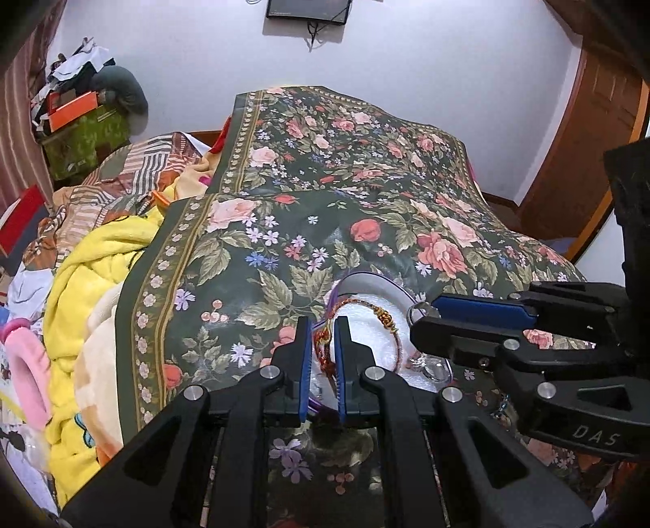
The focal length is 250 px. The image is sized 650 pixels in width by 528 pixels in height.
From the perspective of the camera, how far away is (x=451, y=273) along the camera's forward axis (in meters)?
0.204

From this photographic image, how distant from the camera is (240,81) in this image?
102.1 centimetres

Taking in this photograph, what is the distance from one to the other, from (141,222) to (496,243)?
480mm

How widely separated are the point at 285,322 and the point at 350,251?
84 mm

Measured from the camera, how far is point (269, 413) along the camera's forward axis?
63 mm

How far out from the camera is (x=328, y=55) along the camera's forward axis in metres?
0.977

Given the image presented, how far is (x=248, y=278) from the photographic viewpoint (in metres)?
0.179

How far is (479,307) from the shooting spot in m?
0.106

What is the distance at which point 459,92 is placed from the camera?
3.721 ft

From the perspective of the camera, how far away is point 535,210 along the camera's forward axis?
154.1cm

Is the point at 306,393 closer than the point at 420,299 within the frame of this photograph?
Yes

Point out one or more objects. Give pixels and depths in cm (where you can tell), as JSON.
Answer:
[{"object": "purple heart-shaped box", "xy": [368, 284], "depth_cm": 17.0}, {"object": "dark floral bedspread", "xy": [366, 183]}, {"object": "wooden door", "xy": [589, 134]}]

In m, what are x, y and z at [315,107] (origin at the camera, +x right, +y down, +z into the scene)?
(-0.027, -0.398, 0.555)

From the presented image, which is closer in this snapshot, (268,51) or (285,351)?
(285,351)

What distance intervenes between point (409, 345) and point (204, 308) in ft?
0.457

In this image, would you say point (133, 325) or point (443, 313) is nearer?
point (443, 313)

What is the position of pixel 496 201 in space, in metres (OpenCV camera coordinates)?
(1.527, -0.541, 1.813)

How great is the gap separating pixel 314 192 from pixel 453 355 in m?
0.213
